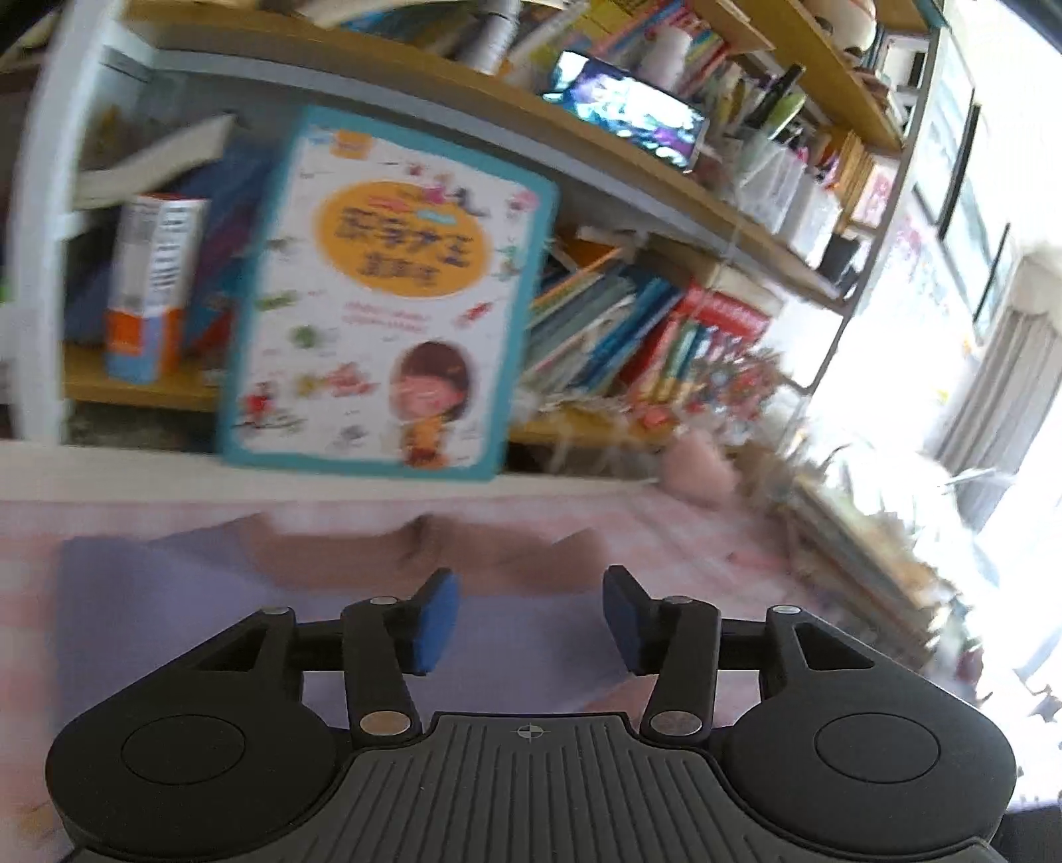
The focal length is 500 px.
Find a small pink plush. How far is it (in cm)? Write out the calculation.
Location: (695, 469)
Edge pixels: (688, 500), (710, 439)
Span in the image = √((710 - 688)² + (500 - 439)²) = 65 px
Real span ≈ 7.8 cm
Distance from the camera = focal length · real span / span in the image = 500 · 7.8 / 65 = 60.0 cm
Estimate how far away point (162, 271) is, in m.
0.270
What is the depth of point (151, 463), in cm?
29.2
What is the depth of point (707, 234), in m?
0.567
